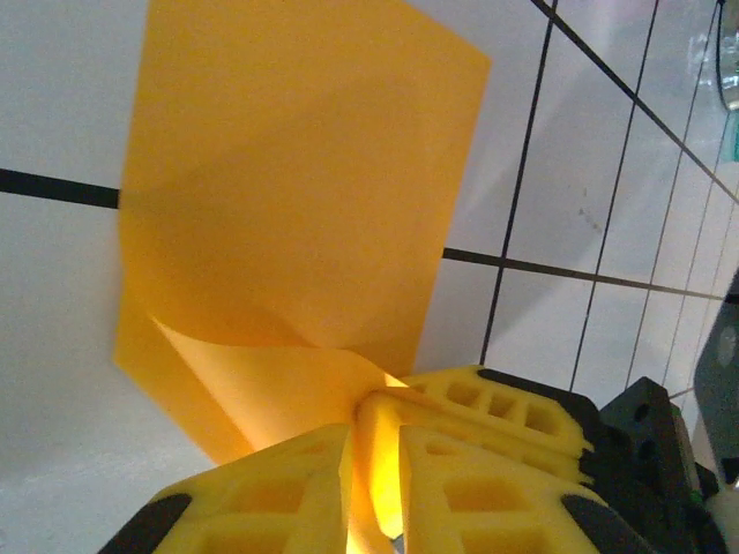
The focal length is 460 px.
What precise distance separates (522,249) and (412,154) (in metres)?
0.081

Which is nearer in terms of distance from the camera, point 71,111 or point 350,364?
point 71,111

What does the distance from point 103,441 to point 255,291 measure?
4.7 cm

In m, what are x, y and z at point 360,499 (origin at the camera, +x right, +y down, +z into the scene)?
(-0.002, 0.063, 0.131)

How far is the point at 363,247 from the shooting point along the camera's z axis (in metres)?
0.137

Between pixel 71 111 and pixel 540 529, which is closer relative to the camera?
pixel 540 529

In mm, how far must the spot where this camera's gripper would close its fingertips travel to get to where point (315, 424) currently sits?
42

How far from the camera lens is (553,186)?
20.6 centimetres

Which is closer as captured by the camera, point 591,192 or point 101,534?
point 101,534

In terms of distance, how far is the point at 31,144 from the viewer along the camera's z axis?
81mm

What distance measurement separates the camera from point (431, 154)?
0.489 feet

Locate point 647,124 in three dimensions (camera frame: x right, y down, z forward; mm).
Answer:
(164, -91, 265)

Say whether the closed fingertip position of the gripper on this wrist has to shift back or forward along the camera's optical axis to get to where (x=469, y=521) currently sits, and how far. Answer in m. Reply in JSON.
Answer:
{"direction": "back", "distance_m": 0.035}

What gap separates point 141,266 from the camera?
0.097 meters

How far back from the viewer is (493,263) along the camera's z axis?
0.610ft

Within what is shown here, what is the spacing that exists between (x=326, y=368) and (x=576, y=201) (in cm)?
16.2

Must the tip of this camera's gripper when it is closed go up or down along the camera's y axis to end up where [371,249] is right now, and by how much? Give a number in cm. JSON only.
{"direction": "up", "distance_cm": 4.3}

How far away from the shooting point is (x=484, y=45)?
0.156 metres

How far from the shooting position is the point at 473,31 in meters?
0.152

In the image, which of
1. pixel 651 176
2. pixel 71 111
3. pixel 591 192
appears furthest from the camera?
pixel 651 176

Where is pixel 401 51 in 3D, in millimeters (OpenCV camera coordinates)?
(10, -67, 132)

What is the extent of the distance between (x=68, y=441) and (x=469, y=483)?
81 millimetres

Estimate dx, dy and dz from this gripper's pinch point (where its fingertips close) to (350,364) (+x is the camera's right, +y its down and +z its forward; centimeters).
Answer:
(-0.6, -0.9, 4.3)

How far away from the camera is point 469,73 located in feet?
0.505

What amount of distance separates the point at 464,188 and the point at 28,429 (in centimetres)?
14.1

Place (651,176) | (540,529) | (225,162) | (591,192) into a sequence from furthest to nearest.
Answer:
(651,176) > (591,192) > (225,162) > (540,529)
